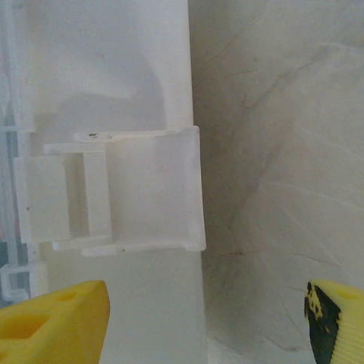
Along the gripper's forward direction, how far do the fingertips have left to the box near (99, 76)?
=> 5.9 cm.
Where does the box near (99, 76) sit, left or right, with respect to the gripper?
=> Left.
